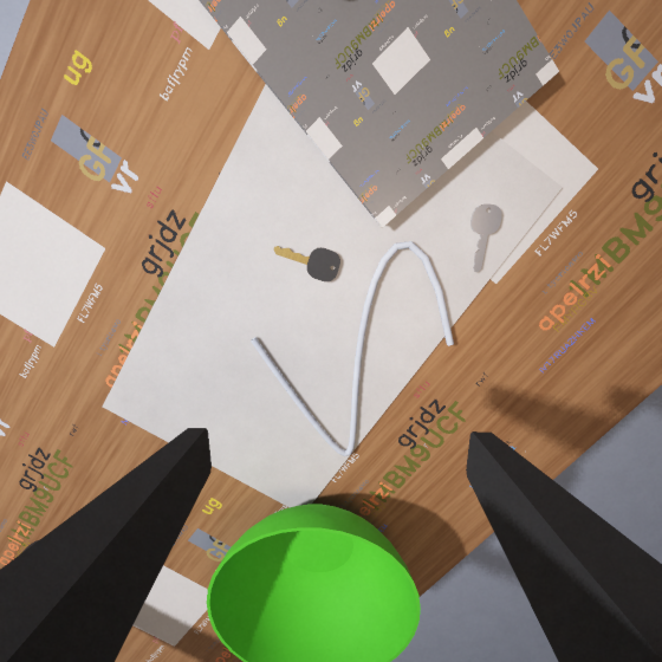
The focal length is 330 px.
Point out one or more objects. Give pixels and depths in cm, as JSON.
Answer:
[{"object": "bowl", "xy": [313, 590], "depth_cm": 37.5}, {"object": "book", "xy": [390, 80], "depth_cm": 23.5}, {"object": "key", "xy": [315, 261], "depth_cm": 28.0}]

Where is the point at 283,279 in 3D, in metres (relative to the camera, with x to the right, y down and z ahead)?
(-0.041, -0.044, 0.289)

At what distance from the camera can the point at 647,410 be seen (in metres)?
0.976

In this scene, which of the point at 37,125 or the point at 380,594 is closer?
the point at 37,125

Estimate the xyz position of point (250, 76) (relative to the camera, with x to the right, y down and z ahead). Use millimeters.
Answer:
(-60, -190, 248)

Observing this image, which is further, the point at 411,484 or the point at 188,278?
the point at 411,484

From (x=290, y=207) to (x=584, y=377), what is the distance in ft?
1.005

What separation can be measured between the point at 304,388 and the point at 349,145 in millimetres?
207

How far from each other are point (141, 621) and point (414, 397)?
0.442 metres

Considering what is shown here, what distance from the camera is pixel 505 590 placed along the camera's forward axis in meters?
1.185

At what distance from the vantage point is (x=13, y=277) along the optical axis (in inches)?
11.64

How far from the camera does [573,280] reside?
0.934 ft

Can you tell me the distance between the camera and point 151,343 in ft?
1.010

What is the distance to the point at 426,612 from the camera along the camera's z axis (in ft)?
4.018

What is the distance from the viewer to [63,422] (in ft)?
1.103

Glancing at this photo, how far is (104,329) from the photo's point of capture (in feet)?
1.008

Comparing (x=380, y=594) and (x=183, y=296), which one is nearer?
(x=183, y=296)

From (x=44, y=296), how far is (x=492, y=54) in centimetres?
40.7
